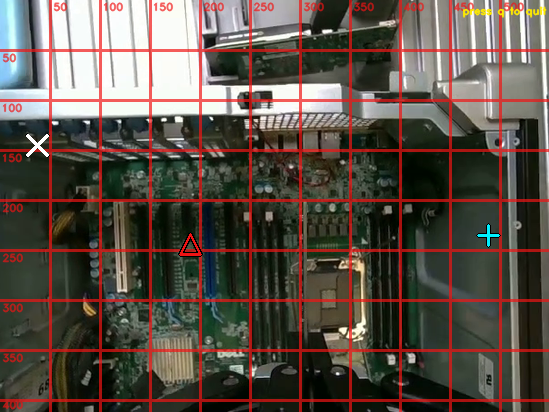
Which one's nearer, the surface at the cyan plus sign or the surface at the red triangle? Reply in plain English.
Going with the surface at the cyan plus sign.
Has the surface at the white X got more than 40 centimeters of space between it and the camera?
No.
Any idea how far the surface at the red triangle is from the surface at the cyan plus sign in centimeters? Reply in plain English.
Just about 25.5 centimeters.
